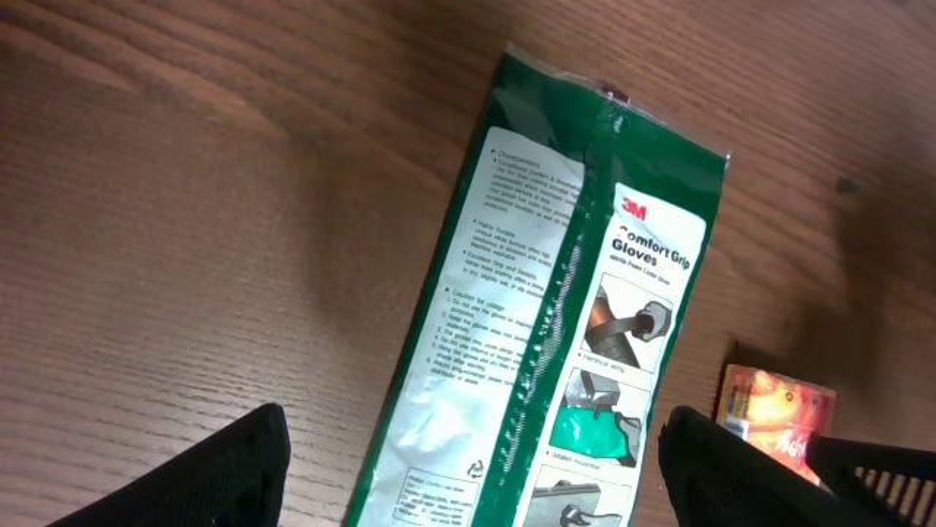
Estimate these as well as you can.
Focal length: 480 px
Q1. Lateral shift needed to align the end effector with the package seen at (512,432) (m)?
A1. Right by 0.019 metres

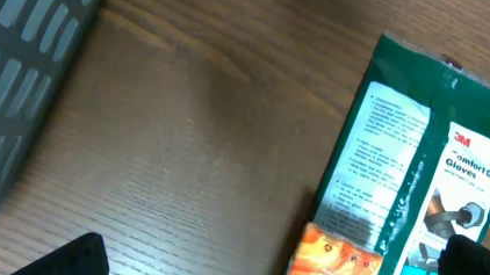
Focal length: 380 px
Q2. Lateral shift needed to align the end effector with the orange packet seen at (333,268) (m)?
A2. Right by 0.040 metres

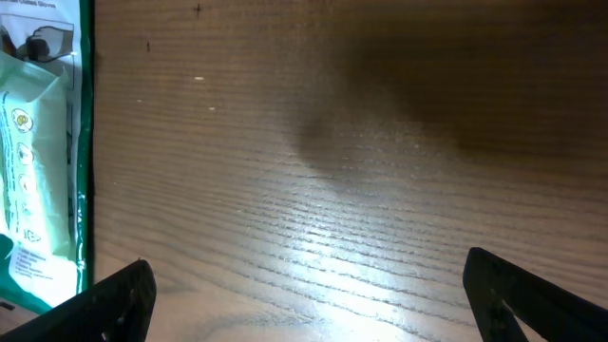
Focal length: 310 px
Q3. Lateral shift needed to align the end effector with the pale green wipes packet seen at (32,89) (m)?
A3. Left by 0.147 metres

